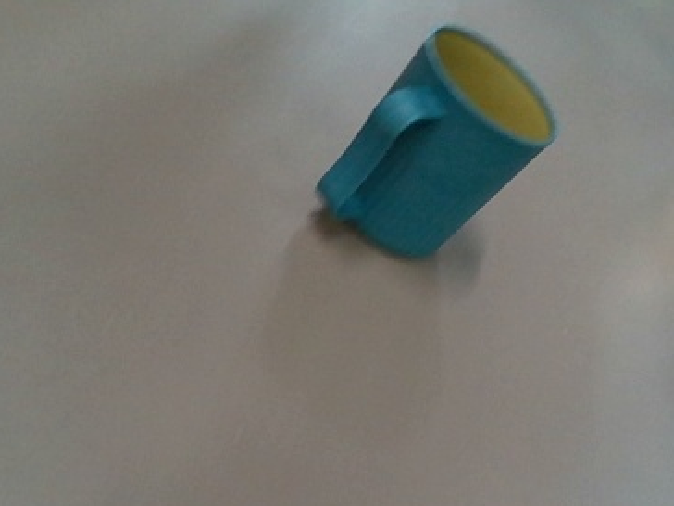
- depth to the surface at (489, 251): 45.1 cm
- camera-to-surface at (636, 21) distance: 105.7 cm
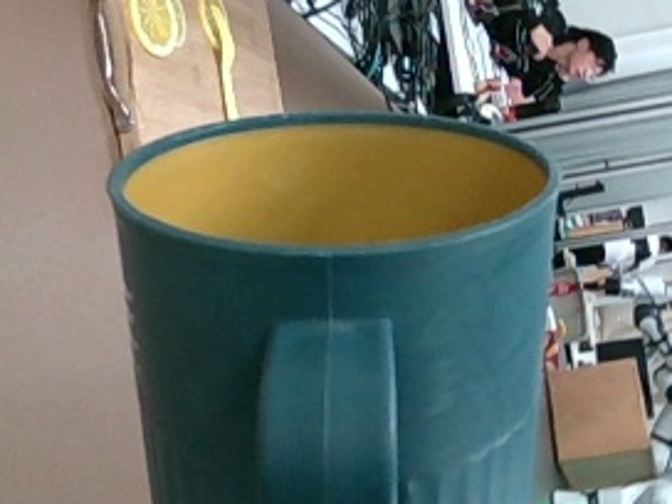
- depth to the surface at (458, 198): 18.5 cm
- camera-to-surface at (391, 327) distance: 13.4 cm
